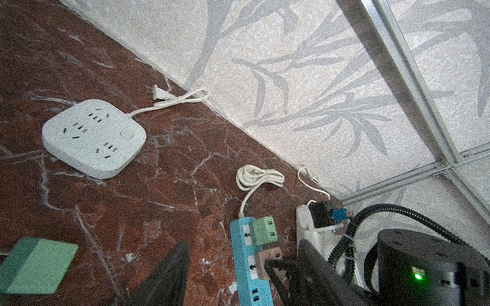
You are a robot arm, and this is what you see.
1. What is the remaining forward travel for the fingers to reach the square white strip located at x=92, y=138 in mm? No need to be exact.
165
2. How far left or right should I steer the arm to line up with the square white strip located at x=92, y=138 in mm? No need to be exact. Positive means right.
-210
